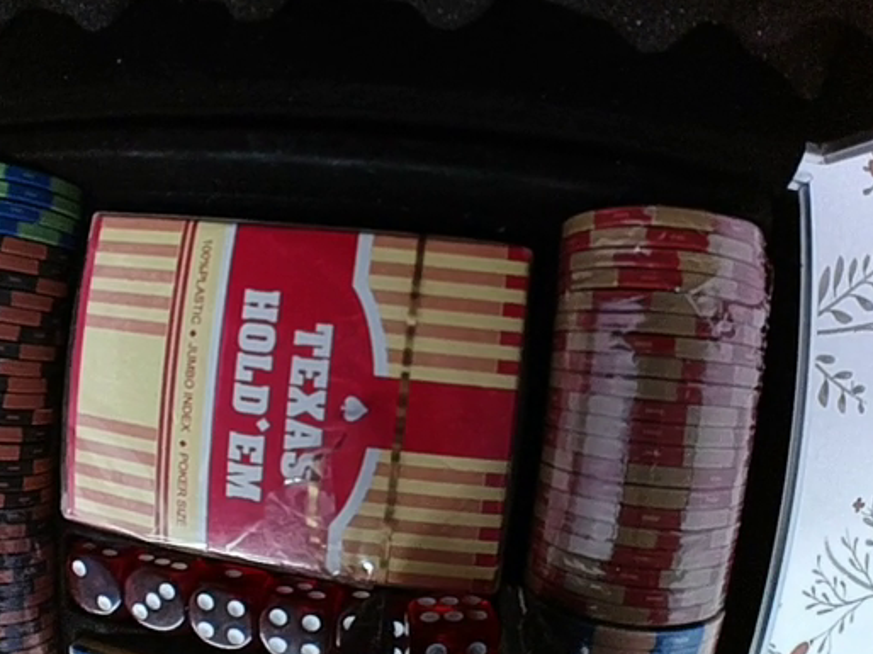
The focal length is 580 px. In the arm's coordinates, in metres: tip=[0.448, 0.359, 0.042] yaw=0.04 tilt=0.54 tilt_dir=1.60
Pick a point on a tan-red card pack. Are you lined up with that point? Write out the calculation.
Tan-red card pack: at (291, 411)
Spot straight below the gripper: (447, 619)
Offset right in the picture ≈ -0.028 m
Offset up in the picture ≈ 0.037 m
Picture right, in the arm's axes = (cos(yaw), sin(yaw)) = (cos(0.04), sin(0.04)) = (0.999, 0.040)
Picture up, in the arm's axes = (-sin(yaw), cos(yaw)) = (-0.040, 0.999)
Move = offset right · picture right + offset up · picture up = -0.028 · (0.999, 0.040) + 0.037 · (-0.040, 0.999) = (-0.029, 0.036) m
New position = tip + move = (0.448, 0.359) + (-0.029, 0.036) = (0.419, 0.395) m
Distance to move = √((-0.029)² + 0.036²) = 0.046 m
Lined up (within 0.02 m)? 0.046 ≥ 0.02, so no
